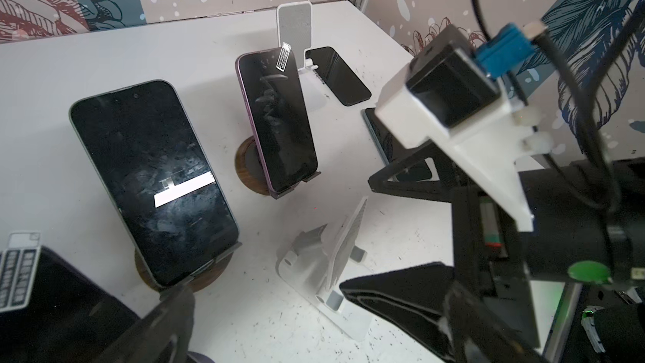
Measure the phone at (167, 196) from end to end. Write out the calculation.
Actual size ~ 14.7 cm
Endpoints: (115, 91), (203, 268)
Size in the image = sqrt((203 - 115)**2 + (268 - 91)**2) = 198 px
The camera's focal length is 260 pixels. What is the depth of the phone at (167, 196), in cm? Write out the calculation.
Depth = focal length * actual size / size in the image = 260 * 14.7 / 198 = 19.3 cm
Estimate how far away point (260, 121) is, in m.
0.277
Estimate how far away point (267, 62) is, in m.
0.277
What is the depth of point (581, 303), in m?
0.349
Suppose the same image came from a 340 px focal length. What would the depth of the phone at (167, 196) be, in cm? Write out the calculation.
Depth = focal length * actual size / size in the image = 340 * 14.7 / 198 = 25.2 cm
